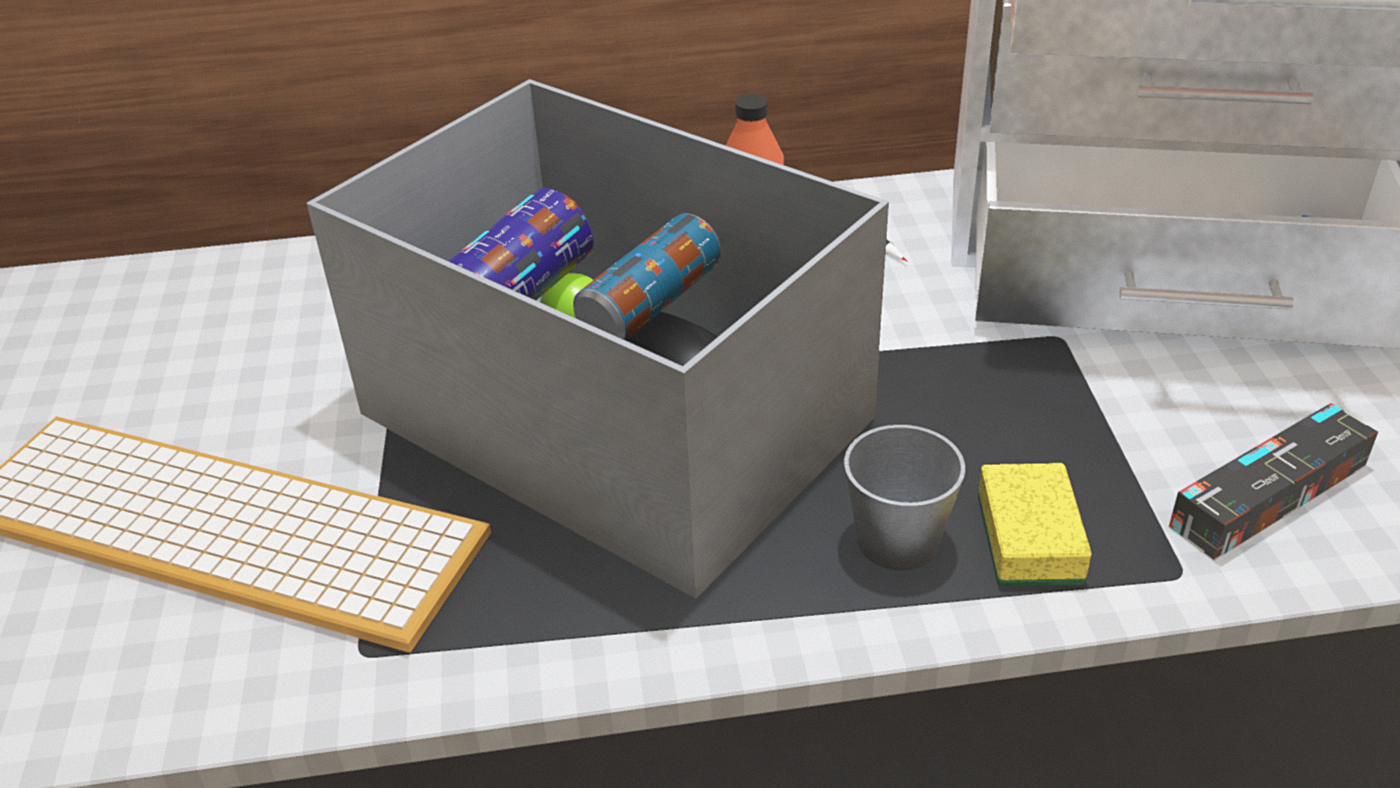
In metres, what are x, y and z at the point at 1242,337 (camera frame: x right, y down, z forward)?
(0.496, -0.052, 1.214)

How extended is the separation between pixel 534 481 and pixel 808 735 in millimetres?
759

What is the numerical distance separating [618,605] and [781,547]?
0.139 metres

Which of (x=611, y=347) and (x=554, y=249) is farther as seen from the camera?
(x=554, y=249)

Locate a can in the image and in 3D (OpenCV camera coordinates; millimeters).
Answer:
(649,277), at (-40, -92, 1044)

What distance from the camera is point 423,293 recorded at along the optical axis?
40.18 inches

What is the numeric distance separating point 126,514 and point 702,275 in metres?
0.508

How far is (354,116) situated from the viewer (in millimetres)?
1515

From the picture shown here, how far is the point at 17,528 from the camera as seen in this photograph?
1.076 metres

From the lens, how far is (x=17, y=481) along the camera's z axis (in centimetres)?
112.0

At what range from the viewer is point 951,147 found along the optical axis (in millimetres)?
1655

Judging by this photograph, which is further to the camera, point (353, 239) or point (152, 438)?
point (152, 438)

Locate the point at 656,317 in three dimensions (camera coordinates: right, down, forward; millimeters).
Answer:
(-38, -67, 1162)

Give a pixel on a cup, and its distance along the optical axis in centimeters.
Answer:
[905,479], 105.5 centimeters

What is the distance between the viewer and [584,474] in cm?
101.6

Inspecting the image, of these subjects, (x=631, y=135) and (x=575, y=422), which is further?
(x=631, y=135)

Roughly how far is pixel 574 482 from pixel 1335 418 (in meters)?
0.624

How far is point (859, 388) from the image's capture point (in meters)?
1.118

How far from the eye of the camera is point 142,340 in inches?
51.05
